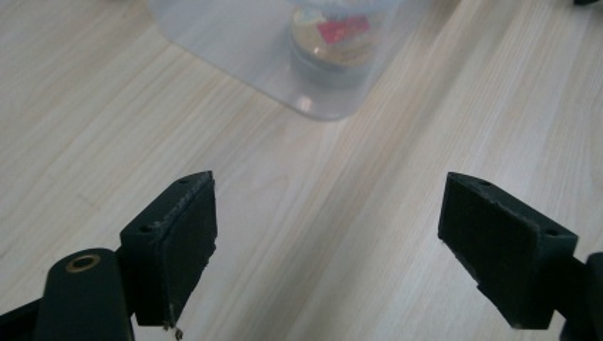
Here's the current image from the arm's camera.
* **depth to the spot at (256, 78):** 220 mm
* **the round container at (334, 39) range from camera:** 203 mm
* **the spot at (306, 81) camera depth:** 219 mm
